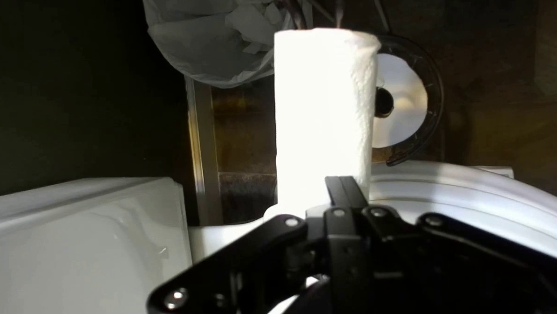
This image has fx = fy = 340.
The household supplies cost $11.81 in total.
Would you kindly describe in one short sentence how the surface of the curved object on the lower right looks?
It has smooth, curved ridges running along it.
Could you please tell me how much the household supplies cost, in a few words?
$11.81 in total
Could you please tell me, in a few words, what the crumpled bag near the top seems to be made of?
Thin, translucent plastic
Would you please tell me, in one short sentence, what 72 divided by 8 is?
72 divided by 8 is 9.
What distance is there between the spot at pixel 321,111 and the disc at pixel 406,96?
About 34.3 cm.
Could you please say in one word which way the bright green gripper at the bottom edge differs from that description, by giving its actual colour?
Black
